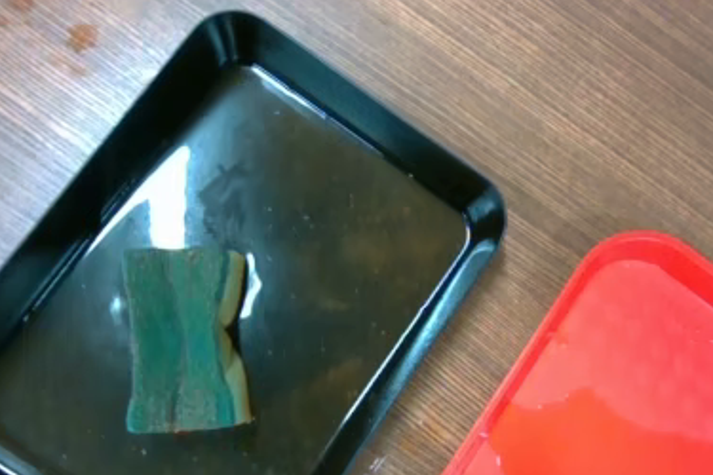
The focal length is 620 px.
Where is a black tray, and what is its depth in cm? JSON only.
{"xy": [362, 217], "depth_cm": 34.5}
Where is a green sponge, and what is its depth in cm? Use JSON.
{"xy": [181, 280], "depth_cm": 30.3}
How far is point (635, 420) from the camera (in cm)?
35.5
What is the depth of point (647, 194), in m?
0.37
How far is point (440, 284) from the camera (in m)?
0.35
